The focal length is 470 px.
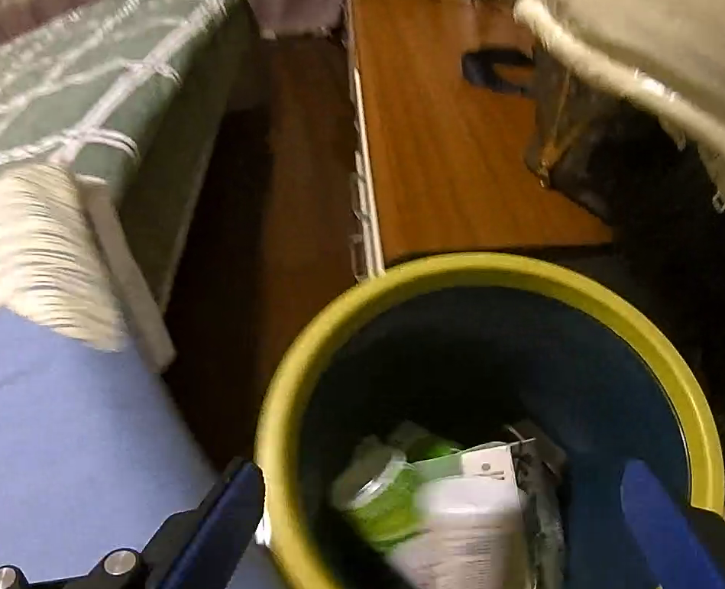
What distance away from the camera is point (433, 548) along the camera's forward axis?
229mm

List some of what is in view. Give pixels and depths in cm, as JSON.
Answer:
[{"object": "yellow-rimmed bin", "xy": [687, 386], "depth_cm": 21.3}, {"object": "white canister", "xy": [469, 554], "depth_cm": 21.3}]

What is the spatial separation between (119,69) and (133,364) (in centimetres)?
95.9

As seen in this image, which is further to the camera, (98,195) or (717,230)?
(98,195)

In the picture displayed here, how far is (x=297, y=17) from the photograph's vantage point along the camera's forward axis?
2288 mm

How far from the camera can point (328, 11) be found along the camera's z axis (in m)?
2.286

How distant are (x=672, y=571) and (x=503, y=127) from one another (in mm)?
639

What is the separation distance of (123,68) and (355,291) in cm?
95.6

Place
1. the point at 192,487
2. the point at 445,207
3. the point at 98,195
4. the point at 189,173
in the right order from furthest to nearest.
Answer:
1. the point at 189,173
2. the point at 445,207
3. the point at 98,195
4. the point at 192,487

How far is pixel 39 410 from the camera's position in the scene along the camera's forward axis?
0.163 m

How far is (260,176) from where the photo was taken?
64.87 inches

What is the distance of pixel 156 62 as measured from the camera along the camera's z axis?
0.877 metres

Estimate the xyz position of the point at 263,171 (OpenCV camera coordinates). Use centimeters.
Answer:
(-37.3, -45.2, 166.9)

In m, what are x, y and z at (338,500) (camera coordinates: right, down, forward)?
(-0.017, 0.117, 0.252)

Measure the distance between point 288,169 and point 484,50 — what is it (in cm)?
106.4

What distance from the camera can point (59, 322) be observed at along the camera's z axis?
0.622 feet

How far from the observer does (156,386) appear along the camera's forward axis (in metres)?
0.198

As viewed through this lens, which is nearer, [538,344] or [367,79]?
[538,344]
